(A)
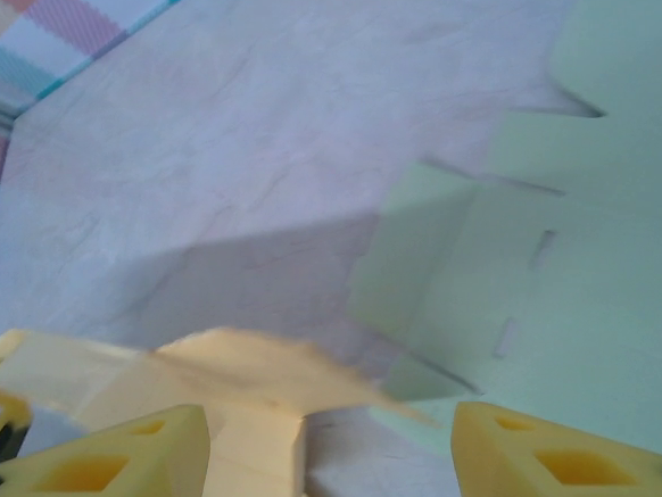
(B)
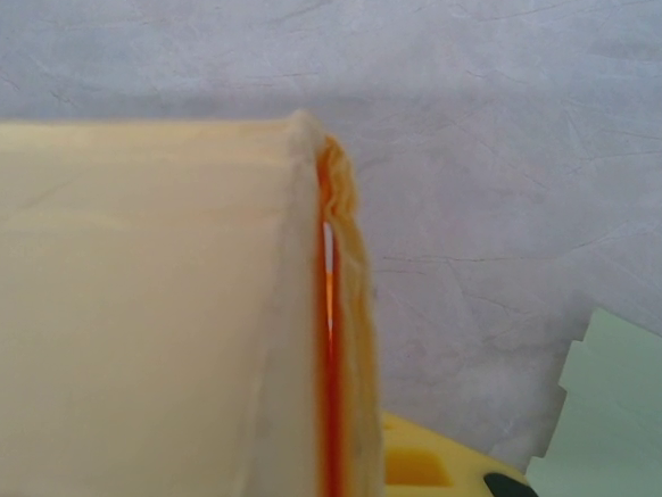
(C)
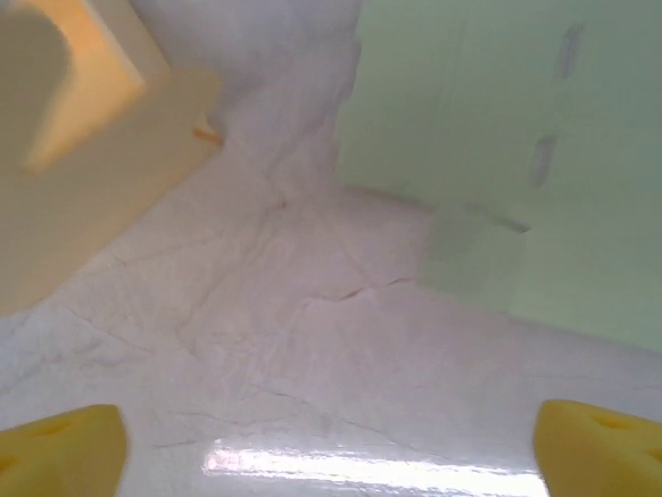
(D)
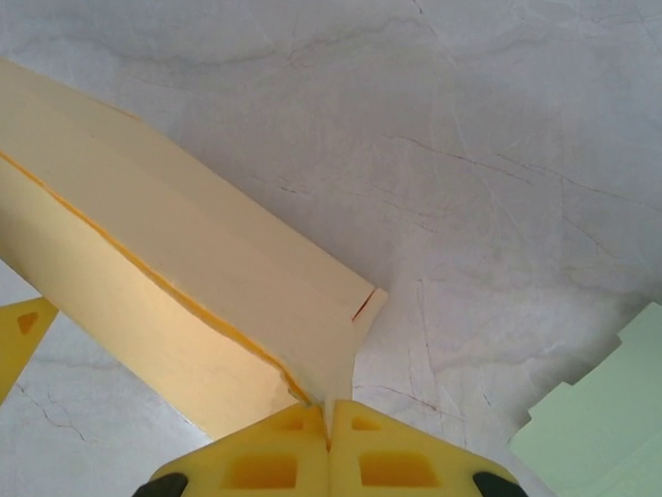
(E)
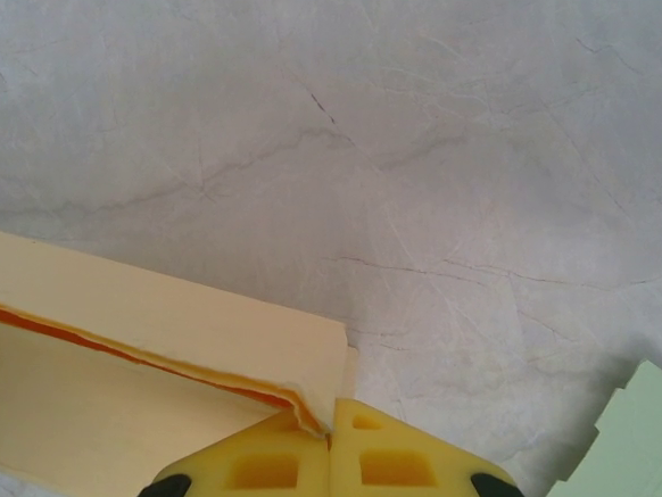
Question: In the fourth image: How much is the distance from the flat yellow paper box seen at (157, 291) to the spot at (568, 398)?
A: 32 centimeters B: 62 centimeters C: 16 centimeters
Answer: C

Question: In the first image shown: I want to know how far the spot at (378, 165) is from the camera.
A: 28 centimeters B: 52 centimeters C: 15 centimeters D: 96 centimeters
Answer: A

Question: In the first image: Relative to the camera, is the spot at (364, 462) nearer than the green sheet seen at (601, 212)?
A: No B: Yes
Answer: A

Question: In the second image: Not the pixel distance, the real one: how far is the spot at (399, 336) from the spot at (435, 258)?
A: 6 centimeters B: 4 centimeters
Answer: B

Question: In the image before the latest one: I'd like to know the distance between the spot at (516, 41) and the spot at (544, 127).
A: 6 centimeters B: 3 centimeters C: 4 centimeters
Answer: C

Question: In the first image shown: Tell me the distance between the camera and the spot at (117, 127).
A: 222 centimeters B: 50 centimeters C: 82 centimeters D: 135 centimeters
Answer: B

